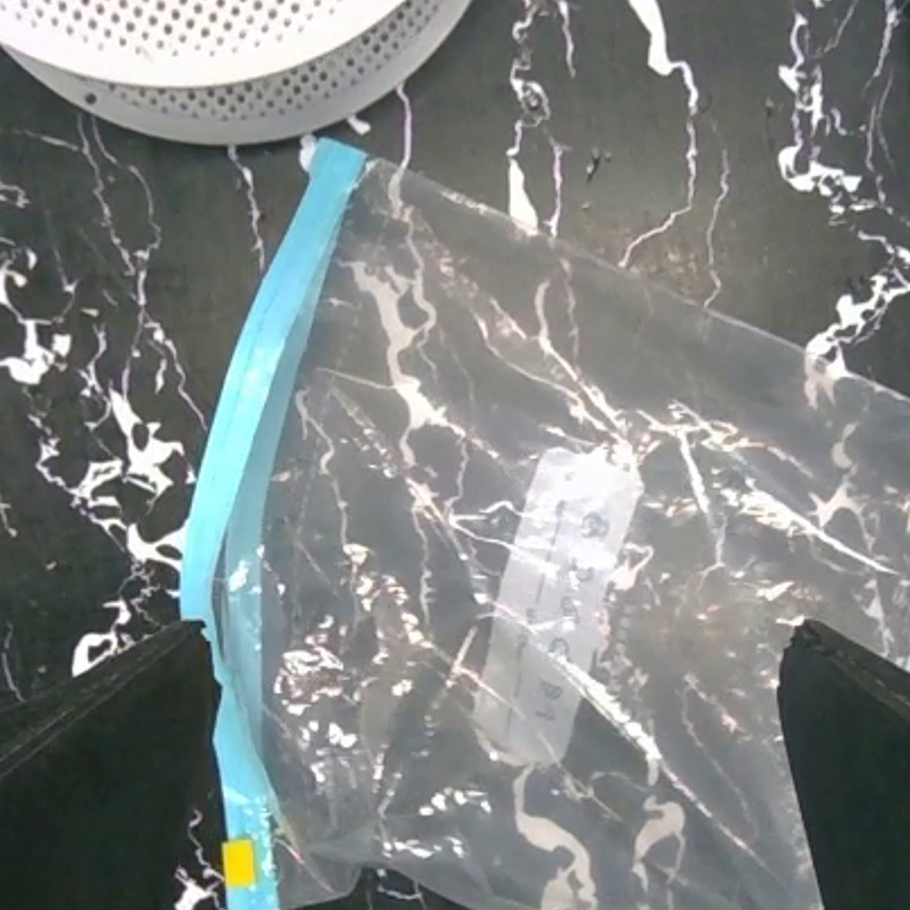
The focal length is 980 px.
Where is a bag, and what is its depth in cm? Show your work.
Location: (549, 486)
Edges: (438, 890), (697, 308)
Size in the image = sqrt((697 - 438)^2 + (890 - 308)^2) = 637 px
Physical size: about 24.1 cm
Distance = focal length * physical size / size in the image = 980 * 24.1 / 637 = 37.1 cm
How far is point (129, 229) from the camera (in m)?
0.340
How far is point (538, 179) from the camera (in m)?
0.346
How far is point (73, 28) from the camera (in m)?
0.268
